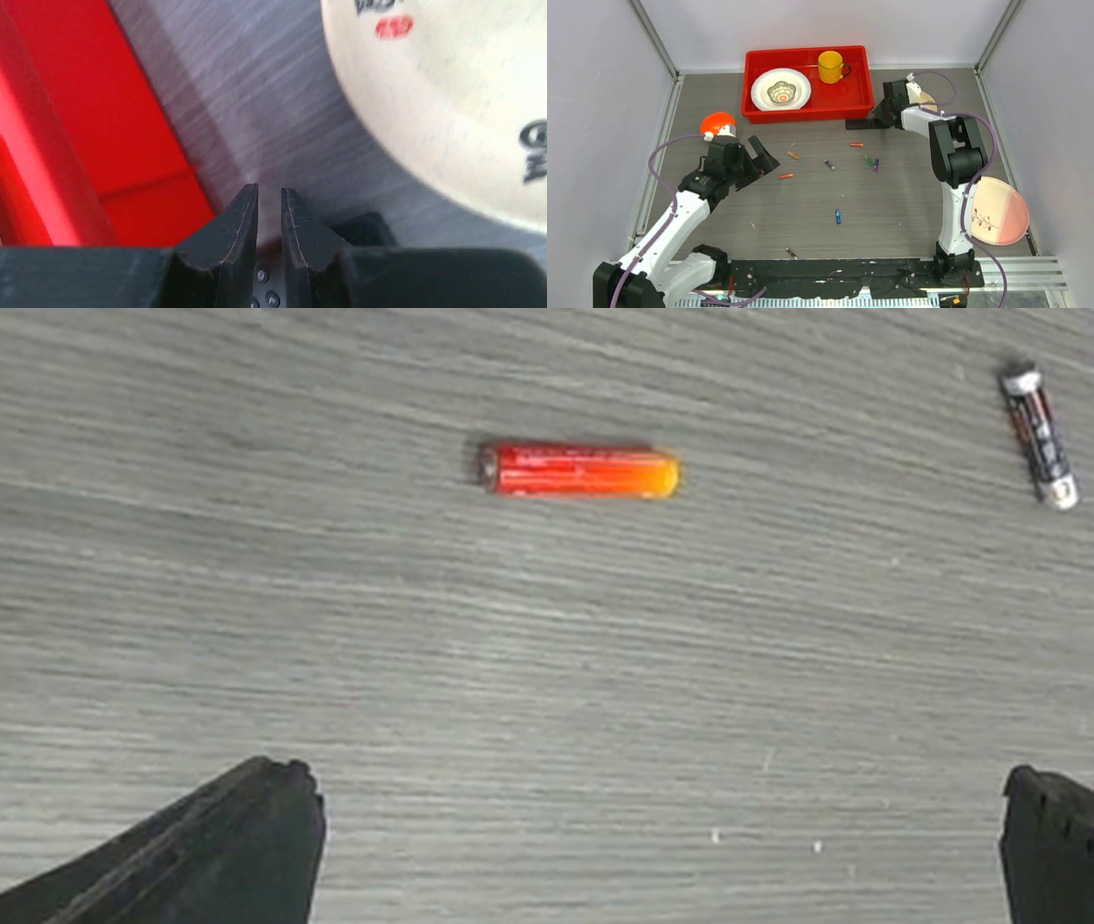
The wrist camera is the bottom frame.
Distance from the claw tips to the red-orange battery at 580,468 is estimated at 12 cm.
